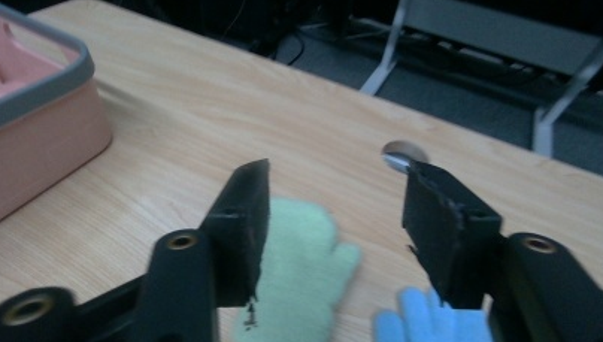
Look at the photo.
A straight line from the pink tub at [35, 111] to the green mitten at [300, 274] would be 8 inches long.
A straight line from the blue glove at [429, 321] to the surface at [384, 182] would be 5 inches long.
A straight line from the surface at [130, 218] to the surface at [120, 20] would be 14 inches long.
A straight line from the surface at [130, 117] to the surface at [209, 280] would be 13 inches long.
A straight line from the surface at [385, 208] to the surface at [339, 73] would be 54 inches long.
